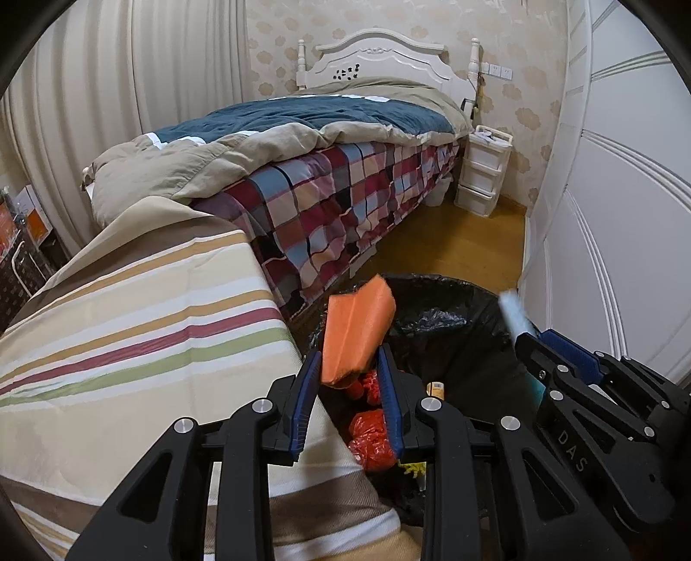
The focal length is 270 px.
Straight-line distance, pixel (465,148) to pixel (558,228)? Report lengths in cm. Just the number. 92.3
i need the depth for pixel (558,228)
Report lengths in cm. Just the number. 71.8
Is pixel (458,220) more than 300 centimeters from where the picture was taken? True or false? false
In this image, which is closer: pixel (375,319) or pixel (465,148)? pixel (375,319)
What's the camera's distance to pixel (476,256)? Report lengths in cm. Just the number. 127.3
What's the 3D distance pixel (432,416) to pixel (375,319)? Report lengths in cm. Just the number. 5.7
